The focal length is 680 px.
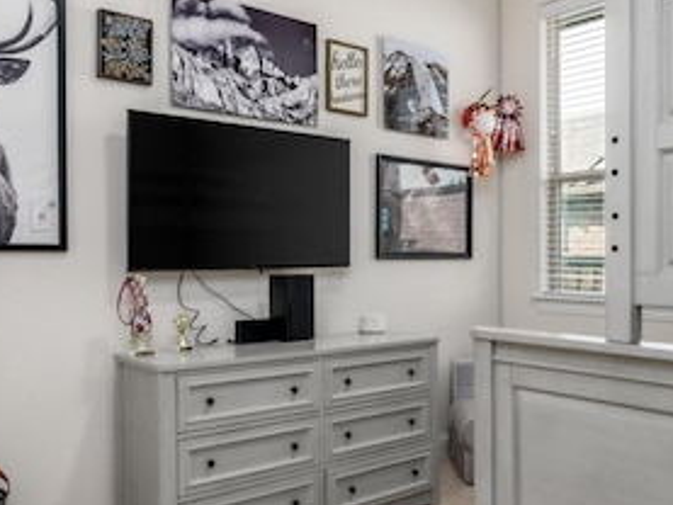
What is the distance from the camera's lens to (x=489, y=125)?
4.05 m

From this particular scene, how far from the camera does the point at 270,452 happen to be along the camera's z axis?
269 cm

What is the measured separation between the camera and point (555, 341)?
5.06ft

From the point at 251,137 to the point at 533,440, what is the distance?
195 cm

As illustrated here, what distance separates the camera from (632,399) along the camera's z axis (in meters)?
1.39

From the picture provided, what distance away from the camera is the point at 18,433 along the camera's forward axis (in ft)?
8.52

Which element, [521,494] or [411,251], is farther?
[411,251]

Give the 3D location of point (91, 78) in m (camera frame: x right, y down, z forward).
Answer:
(-0.95, -0.68, 2.77)

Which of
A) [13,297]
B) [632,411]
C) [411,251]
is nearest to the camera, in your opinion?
[632,411]

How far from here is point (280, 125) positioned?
129 inches

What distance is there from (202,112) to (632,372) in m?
2.23

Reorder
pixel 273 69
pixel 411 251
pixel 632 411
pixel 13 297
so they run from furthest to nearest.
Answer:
1. pixel 411 251
2. pixel 273 69
3. pixel 13 297
4. pixel 632 411

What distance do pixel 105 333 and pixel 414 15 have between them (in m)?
2.42

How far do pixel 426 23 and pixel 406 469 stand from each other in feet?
8.17

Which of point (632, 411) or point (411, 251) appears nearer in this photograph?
point (632, 411)

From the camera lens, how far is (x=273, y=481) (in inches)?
105

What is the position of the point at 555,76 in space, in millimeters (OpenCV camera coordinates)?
(1359, -1080, 4073)

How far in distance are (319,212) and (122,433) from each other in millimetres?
1310

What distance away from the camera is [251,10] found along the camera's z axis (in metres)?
3.18

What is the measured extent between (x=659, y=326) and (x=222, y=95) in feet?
8.30

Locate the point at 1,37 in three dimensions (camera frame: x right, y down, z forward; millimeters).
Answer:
(-1193, -774, 2566)

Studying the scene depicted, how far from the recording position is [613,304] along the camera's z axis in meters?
1.46
